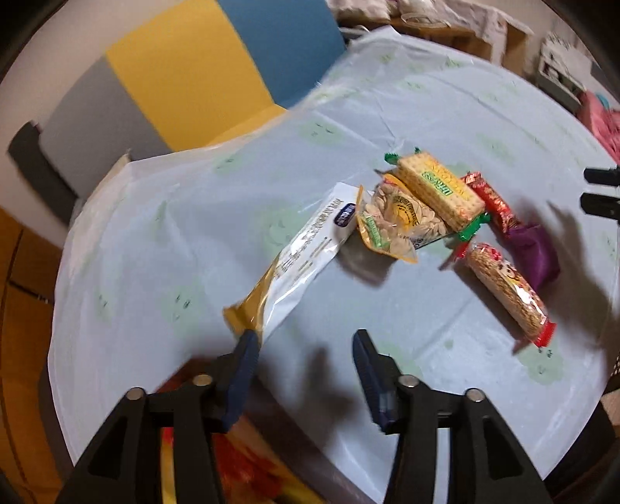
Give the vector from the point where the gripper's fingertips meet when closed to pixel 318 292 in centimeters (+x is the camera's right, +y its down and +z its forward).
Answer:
(1.1, -1.7, 5.4)

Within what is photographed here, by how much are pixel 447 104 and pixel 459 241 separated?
254 mm

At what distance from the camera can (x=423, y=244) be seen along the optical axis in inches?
6.95

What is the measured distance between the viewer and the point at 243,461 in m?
0.137

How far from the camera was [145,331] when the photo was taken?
213 millimetres

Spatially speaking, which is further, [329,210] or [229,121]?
[229,121]

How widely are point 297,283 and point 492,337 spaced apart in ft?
0.540

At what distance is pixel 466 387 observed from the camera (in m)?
0.129

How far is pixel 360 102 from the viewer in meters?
0.277

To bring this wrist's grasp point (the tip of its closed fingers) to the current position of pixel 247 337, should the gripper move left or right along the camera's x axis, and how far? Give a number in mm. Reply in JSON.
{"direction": "left", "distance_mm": 28}

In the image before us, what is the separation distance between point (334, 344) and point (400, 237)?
0.295 ft

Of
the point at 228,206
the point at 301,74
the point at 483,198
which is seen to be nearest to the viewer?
the point at 483,198

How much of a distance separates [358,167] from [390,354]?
0.593 ft

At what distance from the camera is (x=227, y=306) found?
0.199 meters

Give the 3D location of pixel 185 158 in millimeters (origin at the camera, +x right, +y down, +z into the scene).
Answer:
(-292, -276, 486)

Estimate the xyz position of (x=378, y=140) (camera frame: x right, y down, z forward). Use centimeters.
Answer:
(8.6, -15.0, 23.7)

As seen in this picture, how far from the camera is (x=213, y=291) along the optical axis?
0.208m

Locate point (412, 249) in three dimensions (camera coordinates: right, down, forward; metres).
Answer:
(0.077, -0.015, 0.157)

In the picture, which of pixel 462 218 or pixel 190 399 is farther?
pixel 462 218

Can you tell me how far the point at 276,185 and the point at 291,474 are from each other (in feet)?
0.880

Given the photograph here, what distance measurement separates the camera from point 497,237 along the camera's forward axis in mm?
165

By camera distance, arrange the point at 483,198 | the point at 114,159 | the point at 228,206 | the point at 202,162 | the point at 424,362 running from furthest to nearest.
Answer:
the point at 114,159, the point at 202,162, the point at 228,206, the point at 483,198, the point at 424,362

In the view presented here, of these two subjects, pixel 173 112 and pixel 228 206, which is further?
pixel 173 112

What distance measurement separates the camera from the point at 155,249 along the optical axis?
24.9cm

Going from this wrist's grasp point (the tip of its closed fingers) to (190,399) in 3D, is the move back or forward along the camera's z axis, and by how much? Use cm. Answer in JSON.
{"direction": "back", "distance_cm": 6.6}

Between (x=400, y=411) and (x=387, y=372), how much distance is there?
0.018m

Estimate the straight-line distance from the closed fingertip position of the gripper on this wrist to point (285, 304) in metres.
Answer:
0.052
